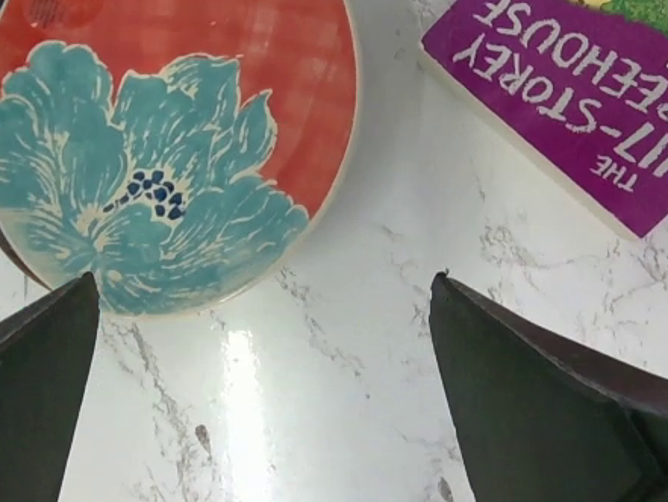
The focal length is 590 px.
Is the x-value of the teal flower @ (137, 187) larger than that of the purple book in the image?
no
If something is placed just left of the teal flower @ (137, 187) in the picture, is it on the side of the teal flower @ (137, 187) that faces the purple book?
no
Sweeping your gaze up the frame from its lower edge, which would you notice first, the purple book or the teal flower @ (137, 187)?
the teal flower
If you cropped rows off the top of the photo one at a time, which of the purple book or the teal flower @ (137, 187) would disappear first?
the purple book
